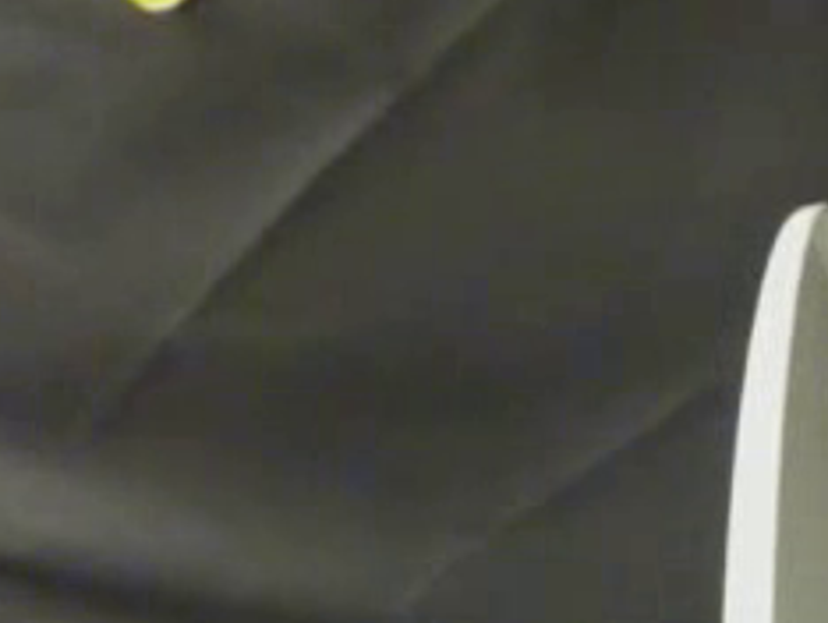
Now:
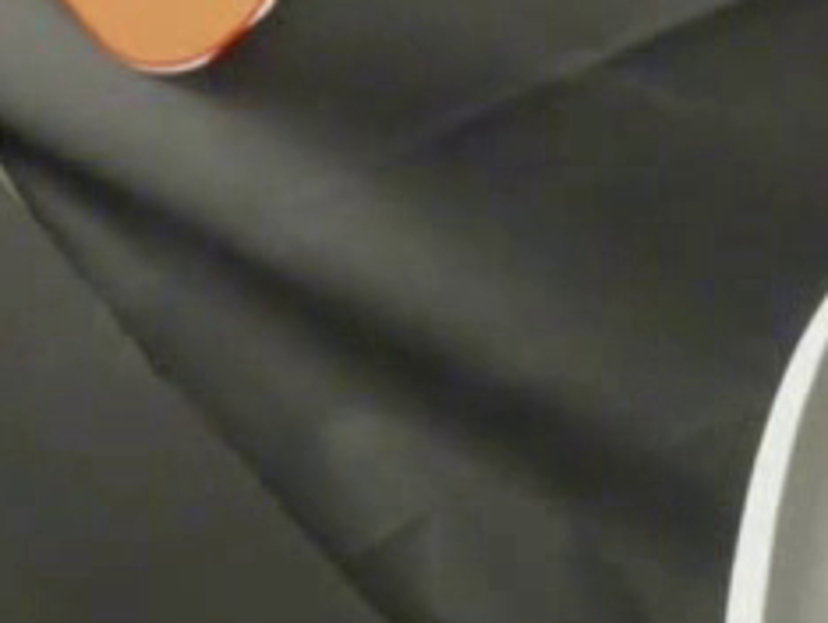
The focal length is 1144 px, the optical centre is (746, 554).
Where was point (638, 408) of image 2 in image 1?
[365, 588]
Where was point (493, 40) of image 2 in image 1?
[99, 319]
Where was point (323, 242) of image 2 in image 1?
[51, 524]
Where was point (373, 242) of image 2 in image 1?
[88, 513]
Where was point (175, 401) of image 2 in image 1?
out of view
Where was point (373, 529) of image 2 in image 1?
out of view
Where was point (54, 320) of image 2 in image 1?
out of view
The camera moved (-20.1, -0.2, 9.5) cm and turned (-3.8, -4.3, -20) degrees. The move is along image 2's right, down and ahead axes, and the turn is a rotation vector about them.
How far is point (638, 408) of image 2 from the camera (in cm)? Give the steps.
Same point in image 1: (365, 588)
Lens distortion: too large to triangulate
Estimated depth ≈ 113.6 cm
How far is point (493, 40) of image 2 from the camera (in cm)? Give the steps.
Same point in image 1: (99, 319)
Lens distortion: too large to triangulate
Estimated depth ≈ 87.9 cm
